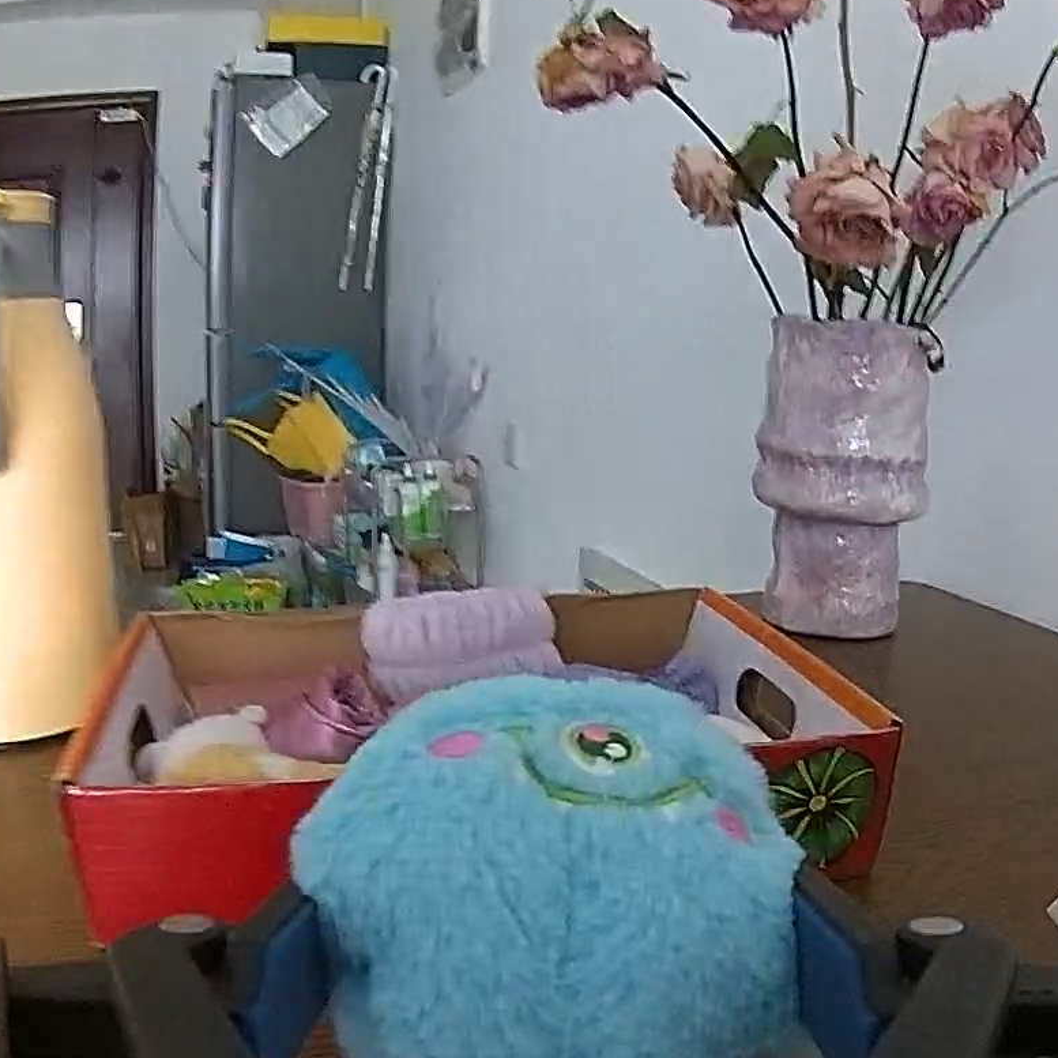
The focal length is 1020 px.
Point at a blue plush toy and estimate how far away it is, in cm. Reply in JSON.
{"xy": [546, 876], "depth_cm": 12.2}
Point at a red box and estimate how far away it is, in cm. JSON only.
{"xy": [153, 851], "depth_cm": 32.5}
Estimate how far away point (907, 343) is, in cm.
67.2
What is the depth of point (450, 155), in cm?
230.9
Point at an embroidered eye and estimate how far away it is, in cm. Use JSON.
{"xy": [591, 741], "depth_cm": 14.3}
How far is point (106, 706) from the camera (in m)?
0.391
